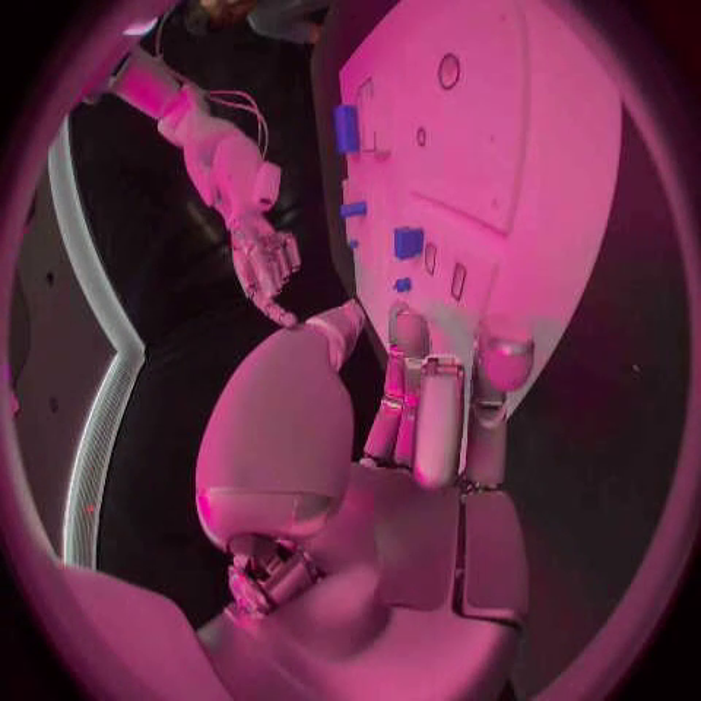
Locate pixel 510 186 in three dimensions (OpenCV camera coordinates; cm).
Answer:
(8.2, -6.7, 6.9)

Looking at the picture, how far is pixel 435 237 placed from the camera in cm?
14.5

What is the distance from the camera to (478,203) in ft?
0.31

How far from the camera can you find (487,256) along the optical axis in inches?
4.05

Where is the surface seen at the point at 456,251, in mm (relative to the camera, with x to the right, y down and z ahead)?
(77, -58, 127)

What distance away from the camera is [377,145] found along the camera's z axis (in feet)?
0.54

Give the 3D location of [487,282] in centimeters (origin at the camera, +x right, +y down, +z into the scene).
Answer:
(8.8, -3.5, 10.8)

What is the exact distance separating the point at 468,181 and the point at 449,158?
22 millimetres

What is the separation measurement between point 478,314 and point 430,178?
9.1cm

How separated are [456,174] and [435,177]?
22 millimetres

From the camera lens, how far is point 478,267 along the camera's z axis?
0.11m

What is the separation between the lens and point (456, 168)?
99mm

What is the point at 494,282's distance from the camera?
103 mm

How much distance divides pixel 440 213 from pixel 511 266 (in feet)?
0.23

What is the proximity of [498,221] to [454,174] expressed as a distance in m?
0.04

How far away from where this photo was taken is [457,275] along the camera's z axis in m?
0.13

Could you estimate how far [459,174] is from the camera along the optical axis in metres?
0.10
